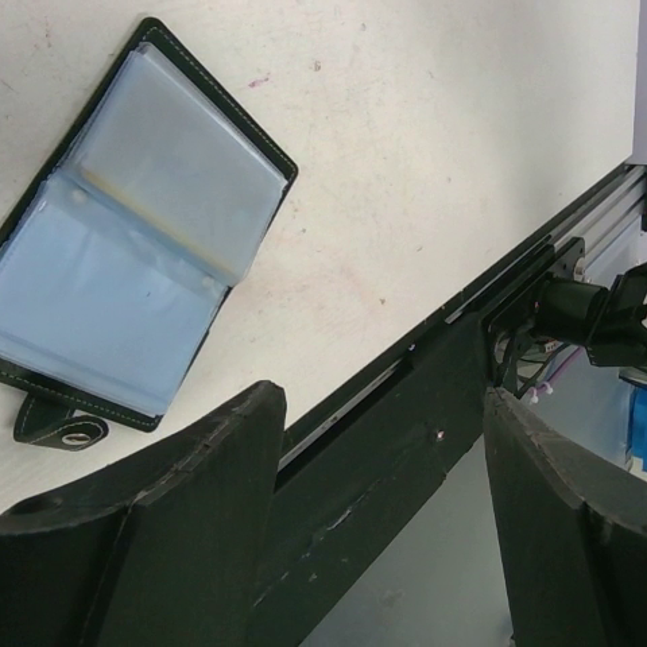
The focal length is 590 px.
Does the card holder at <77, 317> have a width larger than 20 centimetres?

no

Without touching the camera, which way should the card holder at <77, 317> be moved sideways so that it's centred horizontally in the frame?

right

